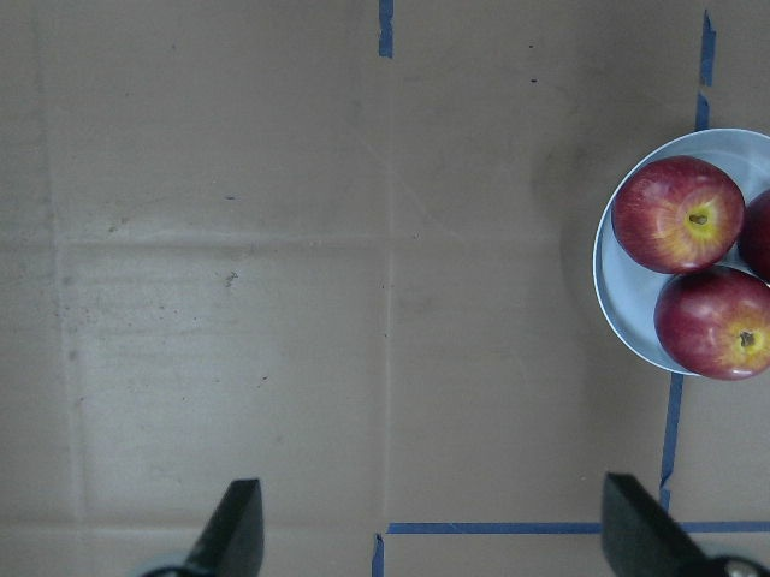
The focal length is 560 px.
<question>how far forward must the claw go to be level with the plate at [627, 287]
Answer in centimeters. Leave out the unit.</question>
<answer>26.4</answer>
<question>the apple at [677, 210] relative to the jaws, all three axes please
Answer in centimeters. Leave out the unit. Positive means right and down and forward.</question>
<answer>(+17.1, -9.0, +20.0)</answer>
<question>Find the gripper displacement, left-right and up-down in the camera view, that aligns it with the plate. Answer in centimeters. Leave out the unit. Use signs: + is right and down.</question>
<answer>(+16.8, -3.4)</answer>
